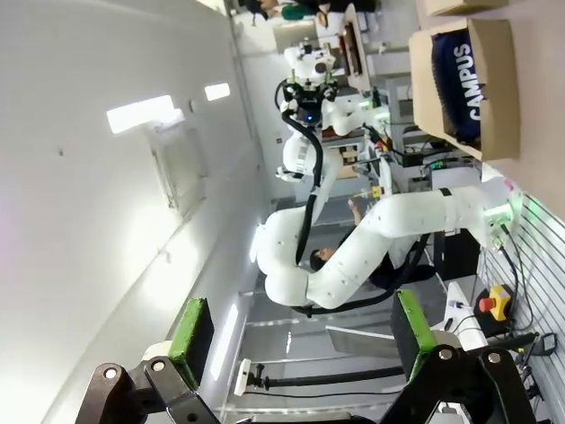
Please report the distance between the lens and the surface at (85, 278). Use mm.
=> 1634 mm
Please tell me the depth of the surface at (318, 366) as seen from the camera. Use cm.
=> 305.9 cm
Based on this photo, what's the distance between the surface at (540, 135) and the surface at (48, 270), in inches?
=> 75.6 in
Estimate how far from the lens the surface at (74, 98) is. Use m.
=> 1.649 m
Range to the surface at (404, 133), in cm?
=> 243.2 cm
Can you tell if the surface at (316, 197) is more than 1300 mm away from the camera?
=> No
